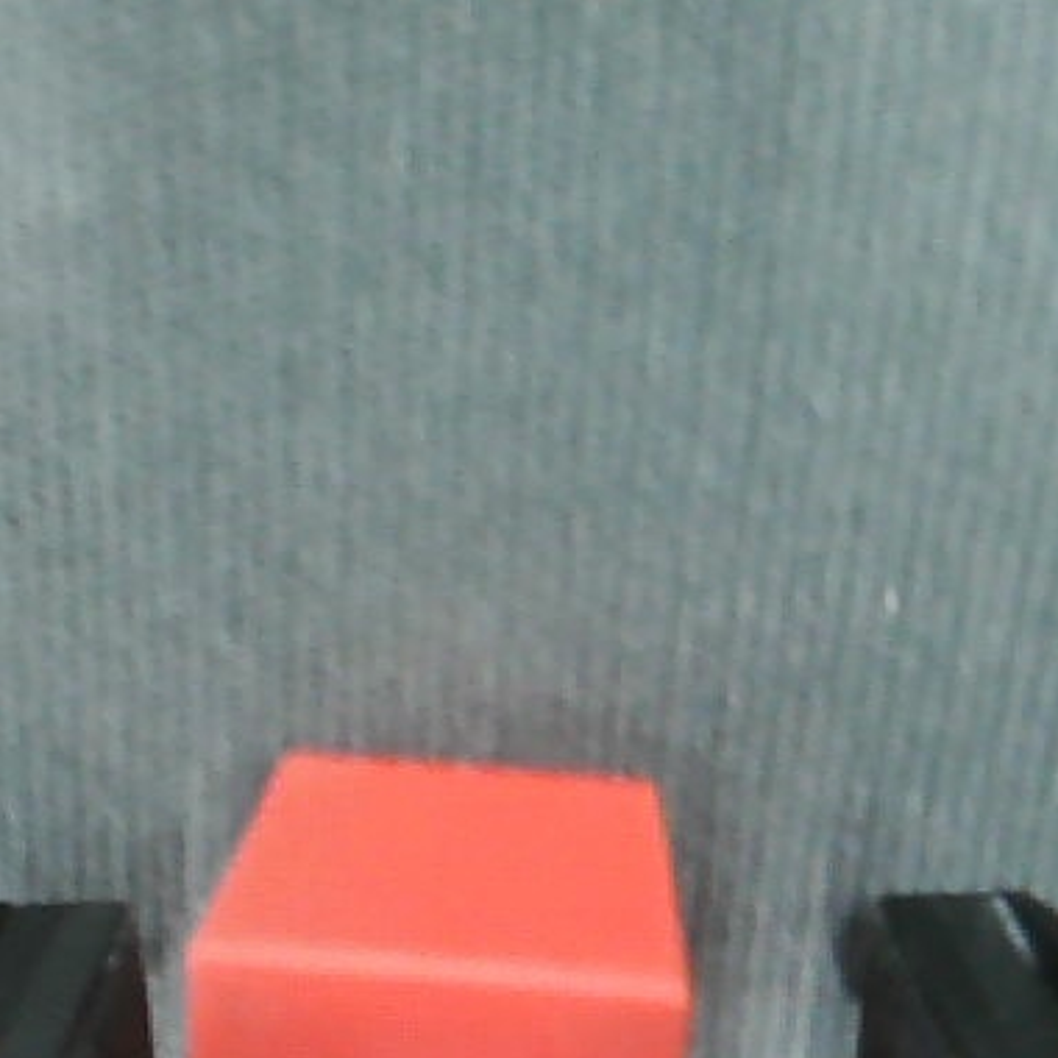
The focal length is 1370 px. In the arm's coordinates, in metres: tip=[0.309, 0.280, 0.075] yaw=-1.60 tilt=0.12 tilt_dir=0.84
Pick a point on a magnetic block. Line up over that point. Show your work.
Magnetic block: pixel (441, 989)
Going straight down, the gripper lands at: (489, 956)
Error right in the picture ~ 0.000 m
Error up in the picture ~ 0.015 m (as if seen from straight overhead; perspective puts the point's pixel below the landing spot)
Picture right, in the arm's axes = (cos(yaw), sin(yaw)) = (cos(-1.60), sin(-1.60)) = (-0.029, -1.000)
Picture up, in the arm's axes = (-sin(yaw), cos(yaw)) = (1.000, -0.029)
Move = error right * picture right + error up * picture up = 0.000 * (-0.029, -1.000) + 0.015 * (1.000, -0.029) = (0.015, 0.000) m
Goal = tip + move = (0.309, 0.280) + (0.015, 0.000) = (0.324, 0.280) m
Distance to move = sqrt(0.015**2 + 0.000**2) = 0.015 m
Lined up already (within 0.02 m)? 0.015 < 0.02, so yes
